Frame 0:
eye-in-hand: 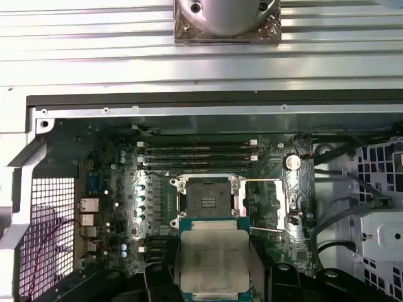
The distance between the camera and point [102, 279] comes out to 10.3cm.
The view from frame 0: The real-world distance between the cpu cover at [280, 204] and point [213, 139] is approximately 12.5cm.
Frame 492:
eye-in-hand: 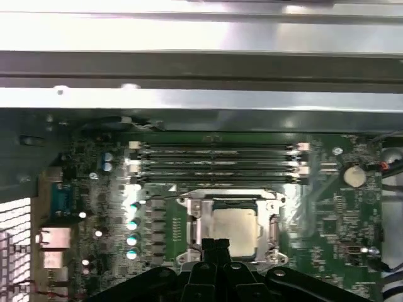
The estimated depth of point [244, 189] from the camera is 23.1cm.
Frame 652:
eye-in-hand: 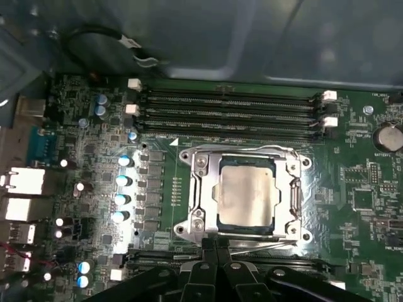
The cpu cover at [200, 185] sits 18.6cm from the camera.
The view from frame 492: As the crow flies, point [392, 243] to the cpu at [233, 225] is 16.7cm.
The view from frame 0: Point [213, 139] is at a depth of 33.9cm.
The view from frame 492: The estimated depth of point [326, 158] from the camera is 23.5cm.
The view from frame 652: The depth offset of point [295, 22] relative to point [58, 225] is -3.9cm.
